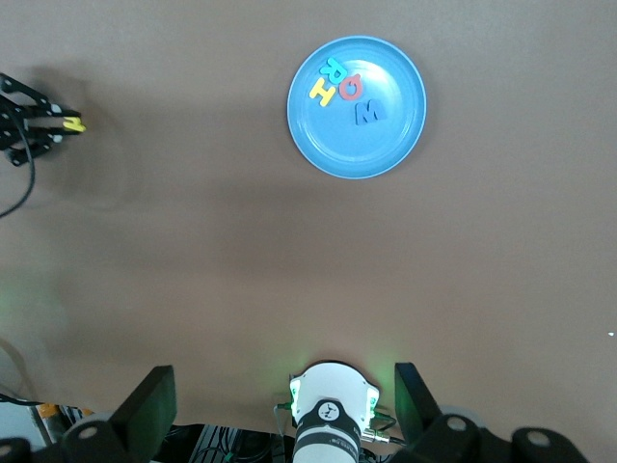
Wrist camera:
> The surface at (x=325, y=255) — depth?
Maybe 66.2 cm.
> Determine whether the surface at (x=508, y=100) is positioned at a distance of less than 100 cm from the camera.
yes
> What's the distance from my viewpoint to the surface at (x=24, y=128)?
Roughly 57.5 cm from the viewpoint.
> How far off is the surface at (x=126, y=55) from the surface at (x=24, y=128)?
It comes to 19.6 cm.
> Which of the surface at (x=355, y=277) and the surface at (x=142, y=43) is at the greater distance from the camera?
I'd go with the surface at (x=355, y=277).
